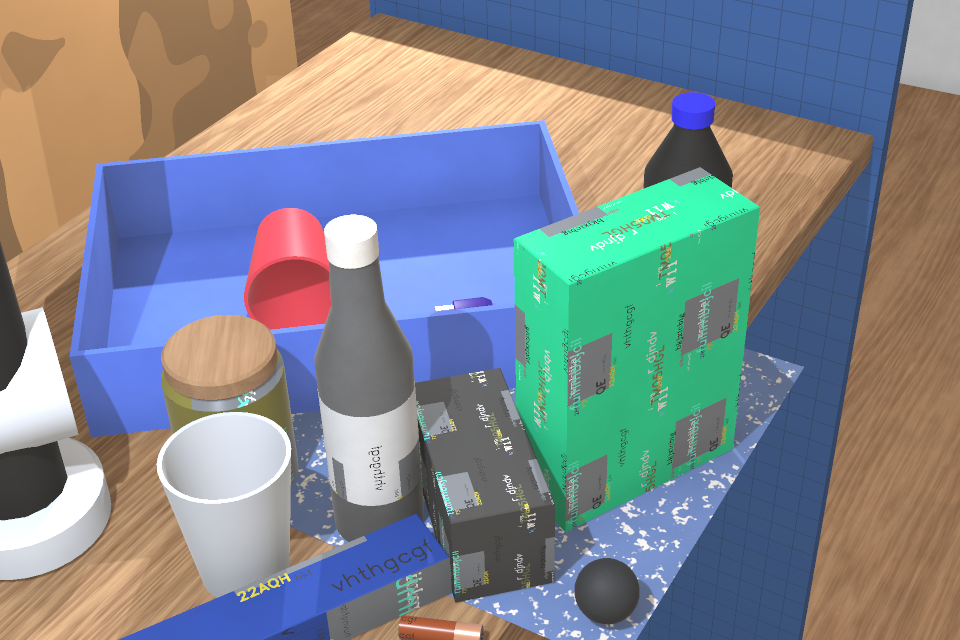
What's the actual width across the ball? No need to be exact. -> 4 centimeters
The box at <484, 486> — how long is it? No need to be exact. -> 15 centimeters
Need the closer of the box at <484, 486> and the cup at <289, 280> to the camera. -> The box
